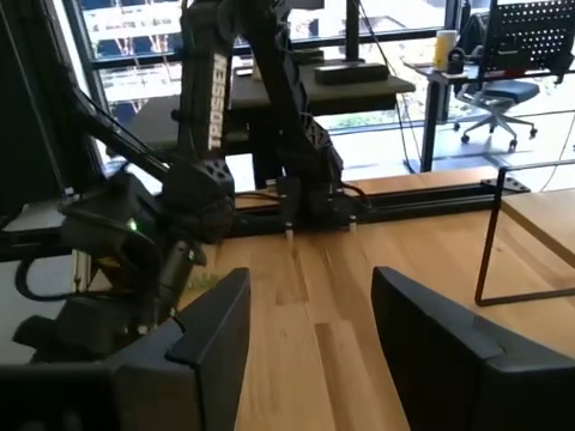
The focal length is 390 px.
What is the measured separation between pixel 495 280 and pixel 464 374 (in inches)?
20.47

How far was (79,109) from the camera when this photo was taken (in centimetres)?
53.3

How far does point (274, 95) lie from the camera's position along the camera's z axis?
0.526 m

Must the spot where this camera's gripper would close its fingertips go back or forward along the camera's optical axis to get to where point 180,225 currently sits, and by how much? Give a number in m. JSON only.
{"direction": "forward", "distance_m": 0.252}

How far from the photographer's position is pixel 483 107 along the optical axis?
3.331m

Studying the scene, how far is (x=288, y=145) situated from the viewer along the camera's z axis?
59.5cm

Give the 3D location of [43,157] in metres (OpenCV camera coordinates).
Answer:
(-1.716, -0.408, 2.678)

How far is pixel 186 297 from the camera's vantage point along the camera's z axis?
52.9cm

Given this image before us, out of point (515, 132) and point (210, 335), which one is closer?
point (210, 335)

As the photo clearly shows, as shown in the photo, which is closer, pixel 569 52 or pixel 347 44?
pixel 347 44

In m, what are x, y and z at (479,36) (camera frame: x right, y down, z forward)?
(1.033, -0.964, 2.092)

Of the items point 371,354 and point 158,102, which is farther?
point 158,102

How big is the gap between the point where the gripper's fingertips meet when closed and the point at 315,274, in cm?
45.4

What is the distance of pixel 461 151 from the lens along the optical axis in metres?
3.234

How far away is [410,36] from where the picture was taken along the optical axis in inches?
135.59

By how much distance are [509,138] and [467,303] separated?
11.440 feet

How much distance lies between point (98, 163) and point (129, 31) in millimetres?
3174

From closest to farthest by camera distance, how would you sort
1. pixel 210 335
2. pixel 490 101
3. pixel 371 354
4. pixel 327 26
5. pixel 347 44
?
pixel 210 335, pixel 371 354, pixel 347 44, pixel 327 26, pixel 490 101

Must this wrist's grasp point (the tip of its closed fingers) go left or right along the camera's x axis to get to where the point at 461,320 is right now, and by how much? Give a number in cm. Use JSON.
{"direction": "right", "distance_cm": 2.4}

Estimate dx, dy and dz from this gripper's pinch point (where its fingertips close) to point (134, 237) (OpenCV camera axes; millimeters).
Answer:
(-132, -1, 200)

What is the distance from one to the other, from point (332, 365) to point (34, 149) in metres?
2.932

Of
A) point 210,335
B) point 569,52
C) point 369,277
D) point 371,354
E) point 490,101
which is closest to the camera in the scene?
point 210,335

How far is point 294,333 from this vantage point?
459 mm

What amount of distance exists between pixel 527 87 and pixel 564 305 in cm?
338.5

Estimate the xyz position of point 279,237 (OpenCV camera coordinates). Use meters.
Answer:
(-0.014, 0.037, 0.650)

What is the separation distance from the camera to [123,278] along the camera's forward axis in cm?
32.9

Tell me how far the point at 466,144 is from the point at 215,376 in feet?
12.109
